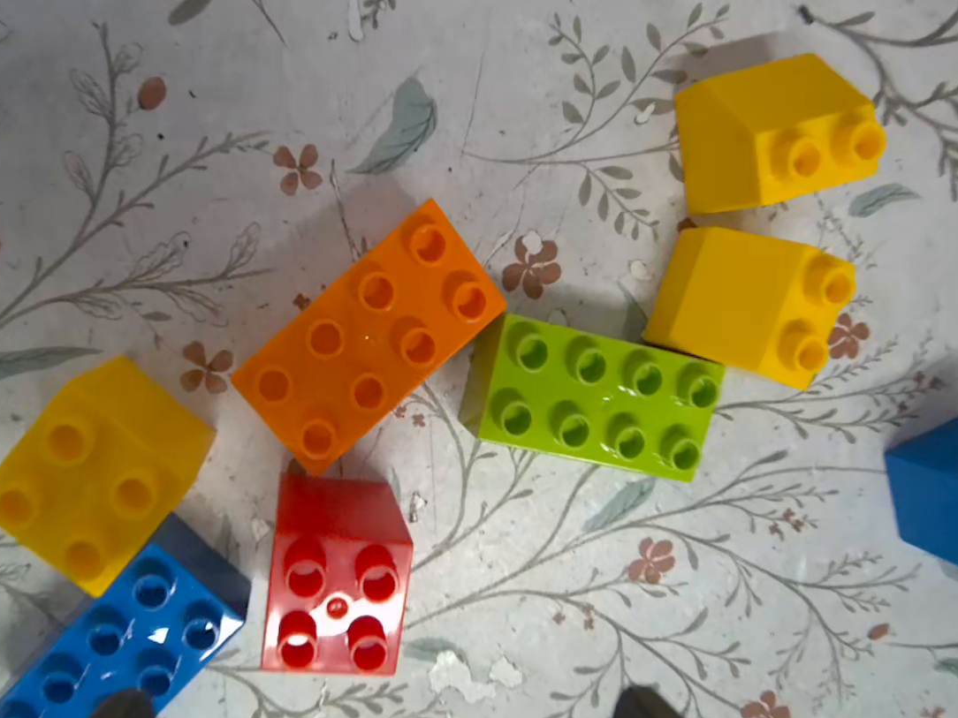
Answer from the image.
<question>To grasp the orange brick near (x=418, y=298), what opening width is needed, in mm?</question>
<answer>around 29 millimetres</answer>
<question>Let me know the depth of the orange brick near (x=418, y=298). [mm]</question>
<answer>around 137 millimetres</answer>
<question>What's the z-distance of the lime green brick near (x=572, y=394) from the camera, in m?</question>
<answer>around 0.147 metres</answer>
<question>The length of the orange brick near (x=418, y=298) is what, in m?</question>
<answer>around 0.060 metres</answer>
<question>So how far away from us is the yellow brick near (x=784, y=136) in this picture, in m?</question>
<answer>around 0.136 metres</answer>
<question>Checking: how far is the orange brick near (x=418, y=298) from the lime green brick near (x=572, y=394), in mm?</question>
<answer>around 45 millimetres</answer>
